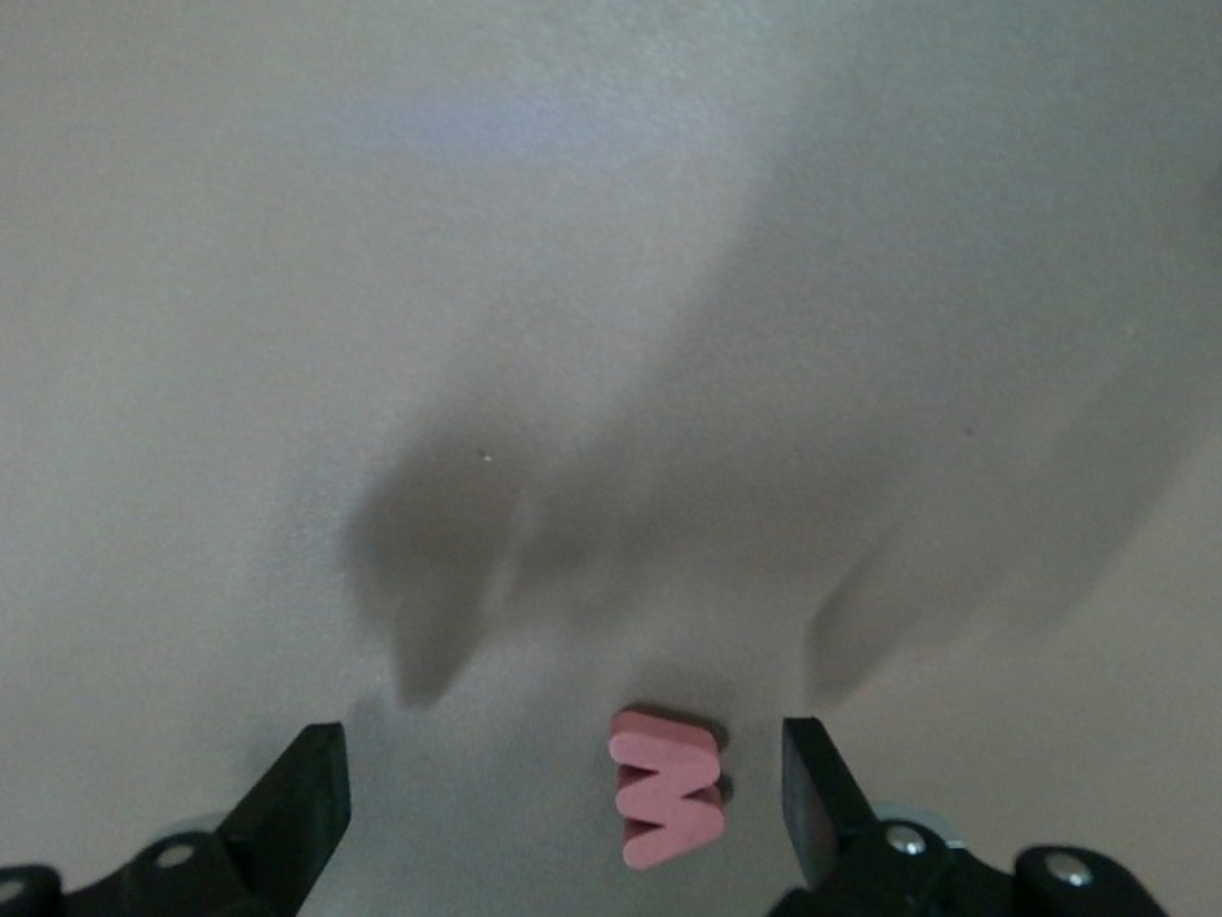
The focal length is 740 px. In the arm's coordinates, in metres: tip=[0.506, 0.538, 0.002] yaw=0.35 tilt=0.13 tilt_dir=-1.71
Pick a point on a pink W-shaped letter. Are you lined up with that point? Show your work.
Pink W-shaped letter: pixel (667, 789)
Going straight down, the gripper lands at: (568, 719)
Error right in the picture ≈ 0.022 m
Error up in the picture ≈ -0.012 m
Picture right, in the arm's axes = (cos(yaw), sin(yaw)) = (cos(0.35), sin(0.35)) = (0.939, 0.343)
Picture up, in the arm's axes = (-sin(yaw), cos(yaw)) = (-0.343, 0.939)
Move = error right * picture right + error up * picture up = 0.022 * (0.939, 0.343) + (-0.012) * (-0.343, 0.939) = (0.025, -0.004) m
Goal = tip + move = (0.506, 0.538) + (0.025, -0.004) = (0.531, 0.534) m
Distance to move = sqrt(0.025^2 + (-0.004)^2) = 0.025 m
Lined up (within 0.02 m)? 0.025 >= 0.02, so no
